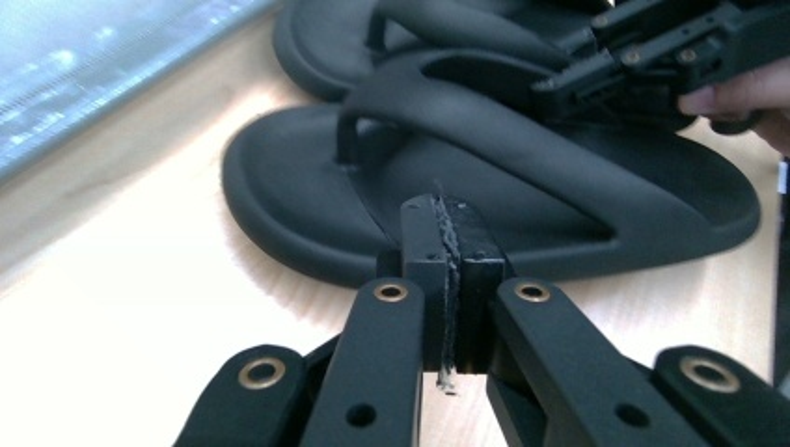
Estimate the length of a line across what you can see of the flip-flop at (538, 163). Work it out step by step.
Physical span: about 25.5 cm
Endpoints: (224, 172), (723, 159)
Apparent span = sqrt((723 - 224)^2 + (172 - 159)^2) = 499 px
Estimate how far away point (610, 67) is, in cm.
18.6
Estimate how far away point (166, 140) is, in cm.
20.5
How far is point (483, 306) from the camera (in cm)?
8.5
